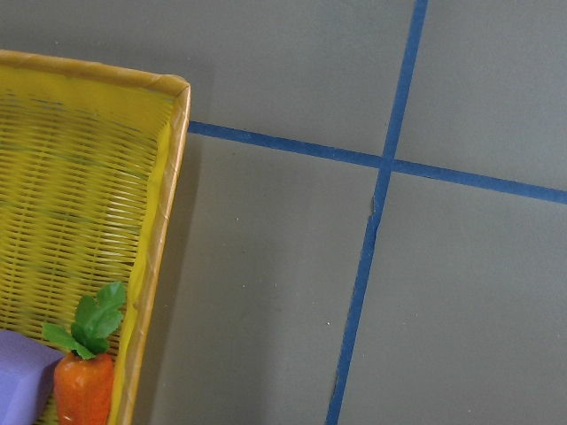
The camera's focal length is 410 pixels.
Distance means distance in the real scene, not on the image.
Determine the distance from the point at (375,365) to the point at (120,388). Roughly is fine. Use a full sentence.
Taking depth into account, the point at (375,365) and the point at (120,388) are 8 inches apart.
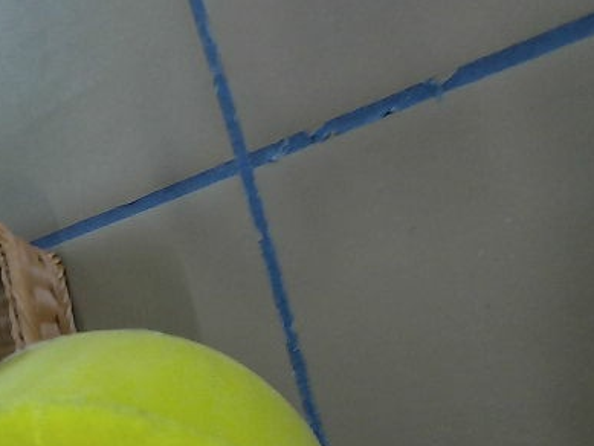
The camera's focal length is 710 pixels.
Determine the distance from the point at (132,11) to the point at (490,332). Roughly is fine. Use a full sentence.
Taking depth into account, the point at (132,11) and the point at (490,332) are 13 inches apart.
